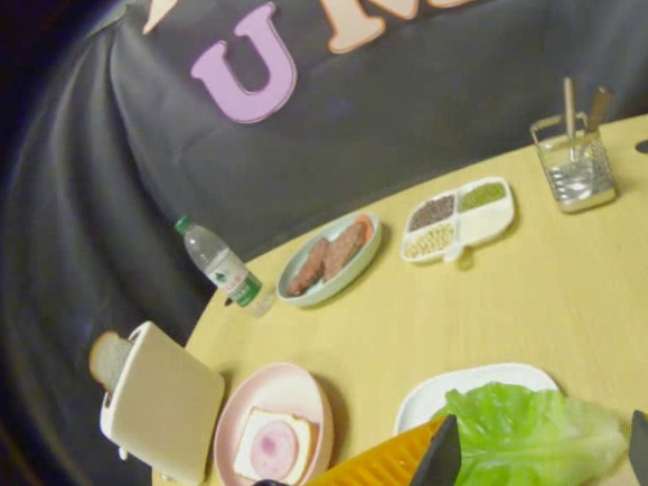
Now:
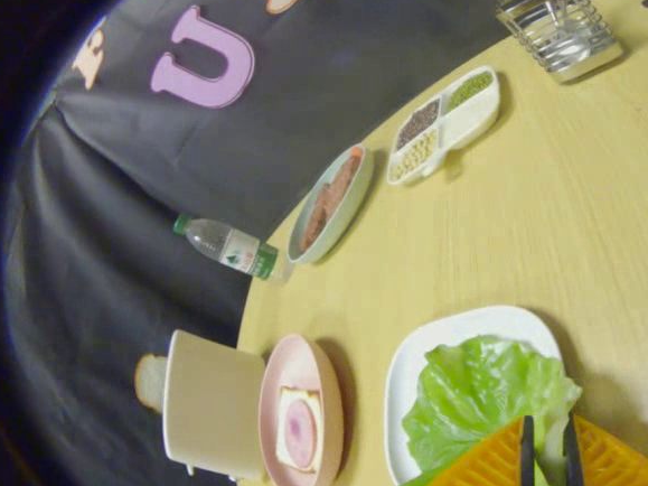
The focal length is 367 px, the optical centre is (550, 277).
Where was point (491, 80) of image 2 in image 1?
[505, 193]
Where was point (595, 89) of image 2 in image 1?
[589, 223]
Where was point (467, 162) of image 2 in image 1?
[478, 259]
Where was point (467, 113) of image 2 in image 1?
[483, 218]
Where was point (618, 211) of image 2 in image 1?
[600, 316]
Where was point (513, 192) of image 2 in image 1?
[519, 290]
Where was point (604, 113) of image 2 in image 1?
[595, 244]
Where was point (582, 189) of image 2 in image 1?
[575, 298]
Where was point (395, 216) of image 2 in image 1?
[402, 287]
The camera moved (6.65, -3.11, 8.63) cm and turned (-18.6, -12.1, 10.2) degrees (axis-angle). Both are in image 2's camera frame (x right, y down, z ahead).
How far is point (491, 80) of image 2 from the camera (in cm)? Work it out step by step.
Same point in image 1: (505, 193)
Lens distortion: too large to triangulate
Depth by eye: about 36.1 cm
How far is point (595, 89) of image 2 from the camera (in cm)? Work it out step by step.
Same point in image 1: (589, 223)
Lens distortion: too large to triangulate
Depth by eye: about 27.6 cm
